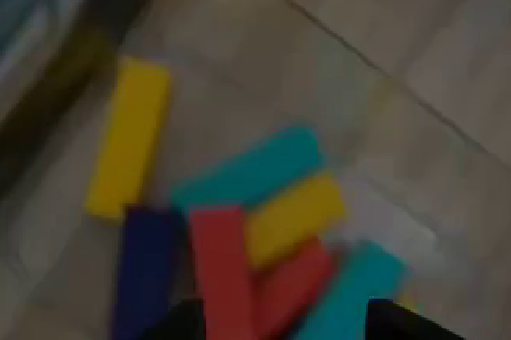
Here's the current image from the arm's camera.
### Suppose the yellow block at <140, 95> is slid to the left in the camera's view while the gripper stays still. Relative to the gripper, is the yellow block at <140, 95> moving toward it or away from it?
away from it

### Would a leftward sideways sweep of the gripper, in the camera's view, be the direction that could clip the yellow block at <140, 95>?
yes

